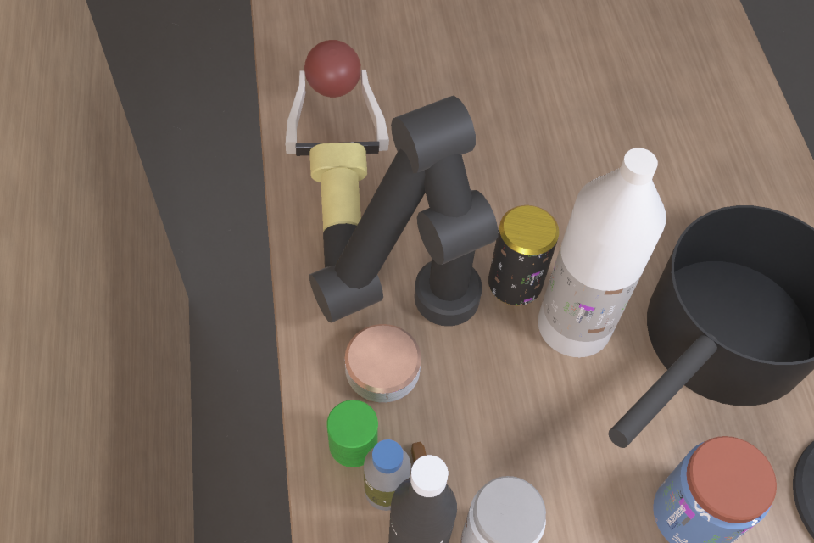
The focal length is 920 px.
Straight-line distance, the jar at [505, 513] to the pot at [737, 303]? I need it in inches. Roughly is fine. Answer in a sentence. The straight-line distance between the jar at [505, 513] and the pot at [737, 303] is 17 inches.
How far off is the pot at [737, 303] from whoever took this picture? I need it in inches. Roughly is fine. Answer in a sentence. From the lens, the pot at [737, 303] is about 44 inches away.
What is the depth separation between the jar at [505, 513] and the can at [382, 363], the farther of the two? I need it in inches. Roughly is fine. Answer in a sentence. The can at [382, 363] is farther from the camera than the jar at [505, 513] by 7 inches.
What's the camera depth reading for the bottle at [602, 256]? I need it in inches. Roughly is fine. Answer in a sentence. Looking through the camera, the bottle at [602, 256] is about 35 inches away.
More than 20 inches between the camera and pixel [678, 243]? Yes.
